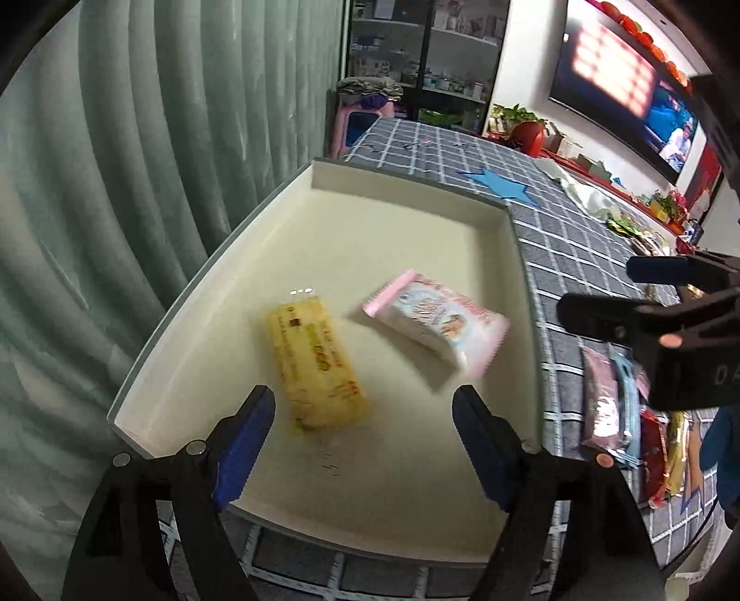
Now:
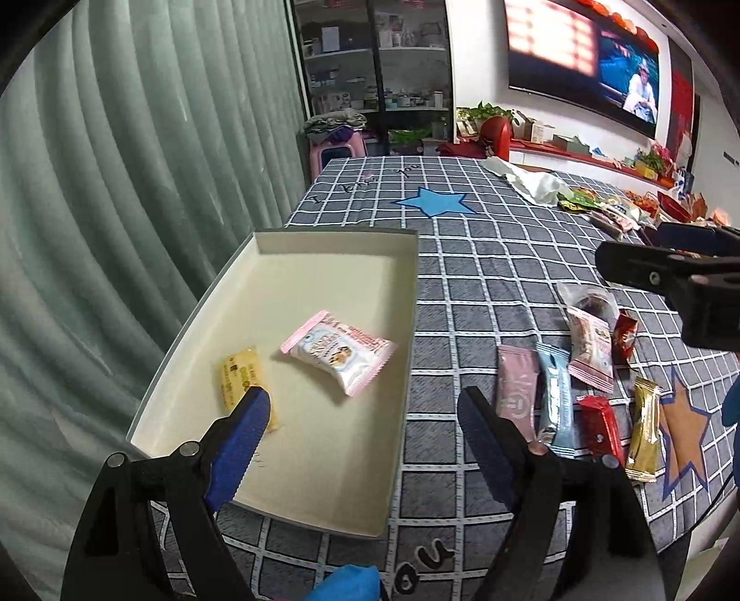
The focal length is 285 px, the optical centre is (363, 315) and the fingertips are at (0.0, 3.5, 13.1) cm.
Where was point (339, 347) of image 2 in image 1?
[451, 315]
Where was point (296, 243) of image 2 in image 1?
[361, 185]
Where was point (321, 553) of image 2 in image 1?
[419, 587]
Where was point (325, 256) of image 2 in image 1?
[395, 207]
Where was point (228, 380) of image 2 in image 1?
[285, 339]
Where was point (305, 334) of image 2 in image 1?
[397, 293]
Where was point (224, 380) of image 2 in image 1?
[279, 339]
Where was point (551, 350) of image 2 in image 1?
[623, 360]
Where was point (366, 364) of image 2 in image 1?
[482, 340]
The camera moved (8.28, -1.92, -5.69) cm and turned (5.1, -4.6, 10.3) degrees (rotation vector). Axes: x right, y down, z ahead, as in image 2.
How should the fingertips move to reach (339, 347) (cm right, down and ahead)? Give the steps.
Match in image 1: (451, 315)
Lens distortion: small
Without the rotation = (451, 315) rotated by (-5.1, 4.6, -10.3) degrees = (478, 322)
Disparity in x = 478 - 339 = 139 px
Pixels from centre = 478 - 363 = 115 px
Depth = (focal length * move right - pixels from centre * move ahead) / disparity = (285 * 8.28 - 115 * (-5.69)) / 139 = (2359.8 - (-654.35)) / 139 = 3014.15 / 139 = 21.7 cm
Right of the camera = (x - centre x) * depth / focal length = (339 - 363) * 21.7 / 285 = -1.8 cm
Down from the camera = (y - centre y) * depth / focal length = (347 - 315) * 21.7 / 285 = 2.4 cm
Offset = (right, down, depth) - fingertips = (-1.8, 2.4, 21.7) - (0.0, 3.5, 13.1) = (-1.8, -1.1, 8.6) cm
Is that point where the fingertips would close? no
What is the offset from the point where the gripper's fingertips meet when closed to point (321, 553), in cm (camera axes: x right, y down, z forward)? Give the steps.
Match in image 1: (419, 587)
Lens distortion: too large to triangulate
Estimated depth ≈ 13.1 cm
Right of the camera ≈ -2.6 cm
Down from the camera ≈ 14.9 cm
Offset = (right, down, depth) - fingertips = (-2.6, 14.9, 13.1) - (0.0, 3.5, 13.1) = (-2.6, 11.4, 0.0) cm
Is that point where the fingertips would close? no
